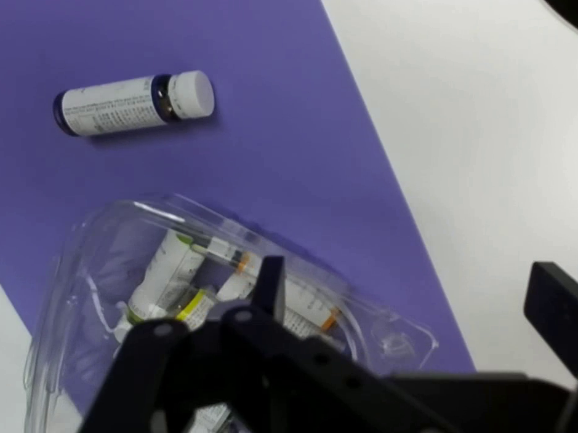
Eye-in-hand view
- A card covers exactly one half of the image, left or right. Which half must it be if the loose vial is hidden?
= left
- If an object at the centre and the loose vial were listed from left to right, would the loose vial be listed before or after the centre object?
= before
